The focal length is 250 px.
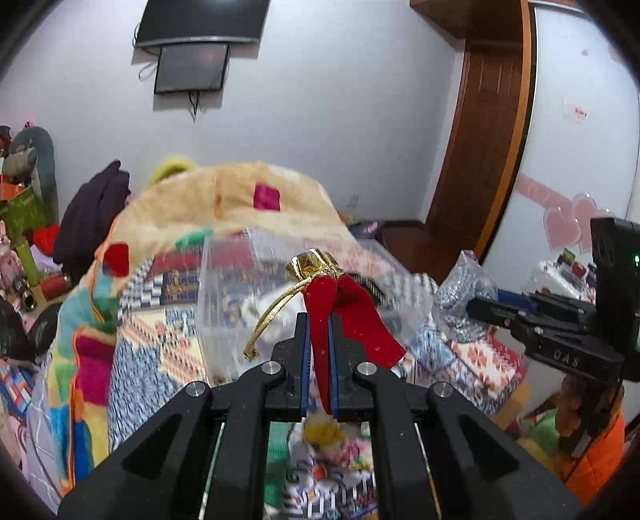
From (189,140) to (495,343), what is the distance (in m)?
1.580

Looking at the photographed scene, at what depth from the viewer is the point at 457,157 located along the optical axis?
1815 millimetres

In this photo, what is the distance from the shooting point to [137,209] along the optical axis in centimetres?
56.1

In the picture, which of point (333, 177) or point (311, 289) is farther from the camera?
point (333, 177)

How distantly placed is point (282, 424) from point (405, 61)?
2.146 meters

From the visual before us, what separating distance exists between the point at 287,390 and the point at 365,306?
8.6 centimetres

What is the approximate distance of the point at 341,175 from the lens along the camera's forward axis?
5.666ft

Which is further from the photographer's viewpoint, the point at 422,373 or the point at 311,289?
the point at 422,373

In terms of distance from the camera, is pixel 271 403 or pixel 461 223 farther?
pixel 461 223

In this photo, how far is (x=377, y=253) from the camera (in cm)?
37.3

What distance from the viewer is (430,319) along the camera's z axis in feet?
1.170

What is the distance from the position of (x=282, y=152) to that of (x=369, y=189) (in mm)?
789

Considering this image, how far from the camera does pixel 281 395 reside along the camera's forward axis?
0.235 ft

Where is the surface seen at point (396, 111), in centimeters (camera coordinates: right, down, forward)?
(58.6, -113.2, 159.4)

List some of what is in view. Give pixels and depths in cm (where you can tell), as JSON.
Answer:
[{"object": "red velvet pouch", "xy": [352, 307], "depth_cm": 14.8}, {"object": "wooden door", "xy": [480, 140], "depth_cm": 154.6}, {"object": "clear plastic bin", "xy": [224, 288]}]

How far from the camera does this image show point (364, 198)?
76.21 inches

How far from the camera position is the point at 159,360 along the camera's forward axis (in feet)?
0.655

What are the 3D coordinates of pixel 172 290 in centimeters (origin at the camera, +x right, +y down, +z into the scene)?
(-20.9, 4.6, 30.2)
